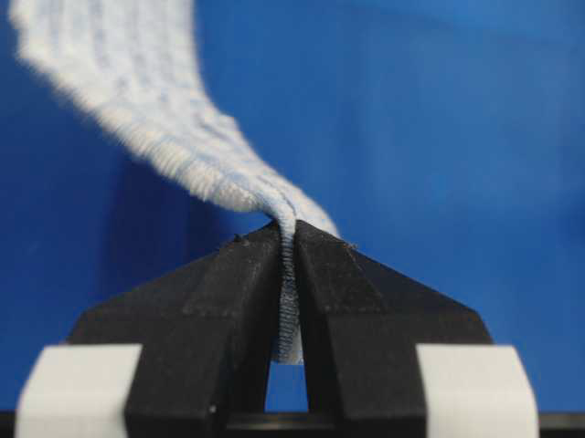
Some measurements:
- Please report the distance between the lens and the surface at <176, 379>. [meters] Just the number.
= 0.07
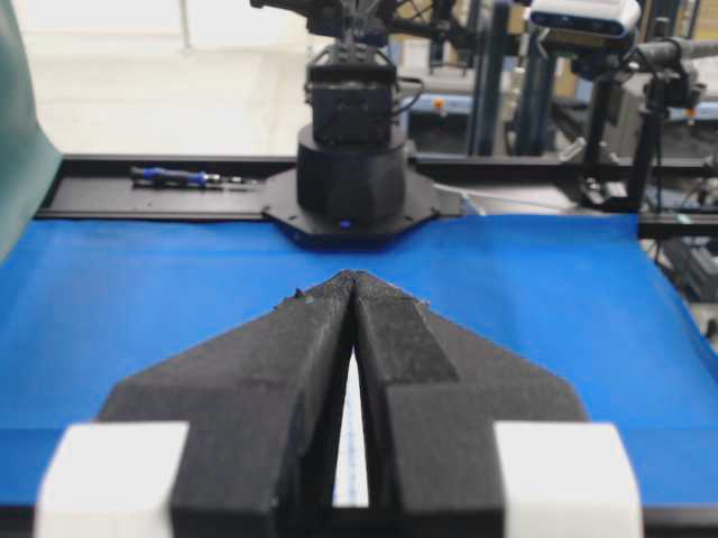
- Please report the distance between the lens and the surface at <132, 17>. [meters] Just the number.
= 4.24
